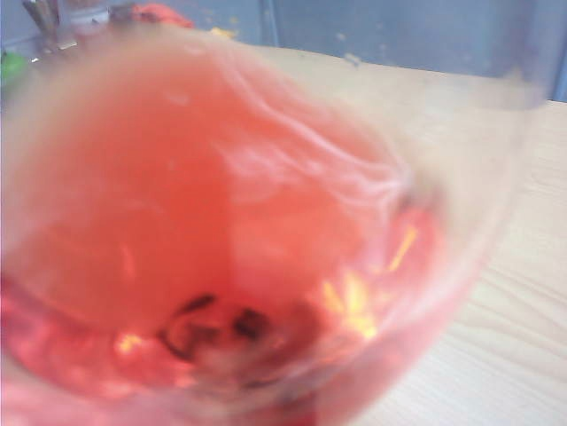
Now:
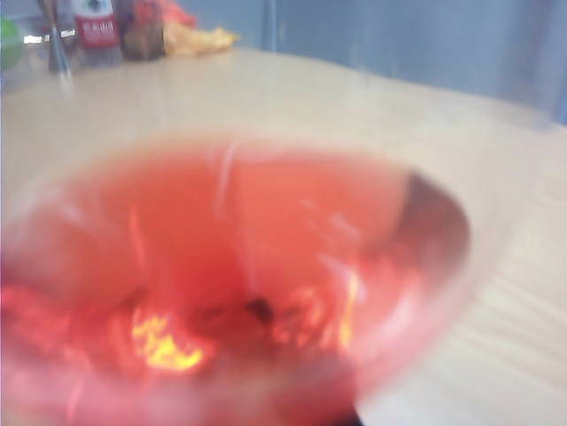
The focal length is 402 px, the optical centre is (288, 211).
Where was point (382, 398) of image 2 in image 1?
[384, 392]
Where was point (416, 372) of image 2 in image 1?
[412, 367]
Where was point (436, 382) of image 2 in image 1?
[428, 375]
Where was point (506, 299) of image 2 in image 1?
[489, 293]
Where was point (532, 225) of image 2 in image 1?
[516, 217]
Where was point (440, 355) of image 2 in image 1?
[432, 350]
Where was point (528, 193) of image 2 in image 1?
[515, 182]
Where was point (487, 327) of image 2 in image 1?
[472, 321]
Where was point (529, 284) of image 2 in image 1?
[511, 276]
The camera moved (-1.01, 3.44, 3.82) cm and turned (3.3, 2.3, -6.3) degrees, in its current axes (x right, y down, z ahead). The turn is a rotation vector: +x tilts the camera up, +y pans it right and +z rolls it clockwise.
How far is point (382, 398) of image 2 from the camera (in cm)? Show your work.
In image 1: (384, 392)
Lens distortion: small
With the camera's turn undone = (384, 392) rotated by (-3.3, -2.3, 6.3) degrees = (348, 428)
Parallax in x = 348 − 382 = -34 px
Pixels from centre = 348 − 288 = 60 px
Depth = (focal length × move right − pixels from centre × move ahead) / parallax = (402 × (-1.01) − 60 × 3.82) / (-34) = (-406.02 − 229.2) / (-34) = -635.22 / (-34) = 18.7 cm
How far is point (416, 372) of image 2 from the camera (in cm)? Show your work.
In image 1: (412, 367)
Lens distortion: small
With the camera's turn undone = (412, 367) rotated by (-3.3, -2.3, 6.3) degrees = (378, 404)
Parallax in x = 378 − 416 = -38 px
Pixels from centre = 378 − 288 = 90 px
Depth = (focal length × move right − pixels from centre × move ahead) / parallax = (402 × (-1.01) − 90 × 3.82) / (-38) = (-406.02 − 343.8) / (-38) = -749.82 / (-38) = 19.7 cm
